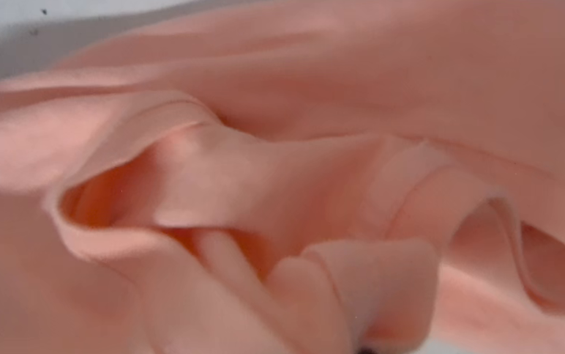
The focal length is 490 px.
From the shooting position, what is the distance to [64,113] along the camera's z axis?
194 mm

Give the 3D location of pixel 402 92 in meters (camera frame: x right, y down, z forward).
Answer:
(0.041, -0.027, 0.163)

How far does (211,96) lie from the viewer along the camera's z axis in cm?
18.4

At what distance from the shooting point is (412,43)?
160 mm

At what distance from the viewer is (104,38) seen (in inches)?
8.45

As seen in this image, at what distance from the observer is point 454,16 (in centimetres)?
15.4

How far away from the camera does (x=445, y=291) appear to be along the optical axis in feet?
0.510

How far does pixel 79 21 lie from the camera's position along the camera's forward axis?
0.719ft

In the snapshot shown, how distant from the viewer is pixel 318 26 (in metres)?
0.171

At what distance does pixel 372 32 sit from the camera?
0.539ft
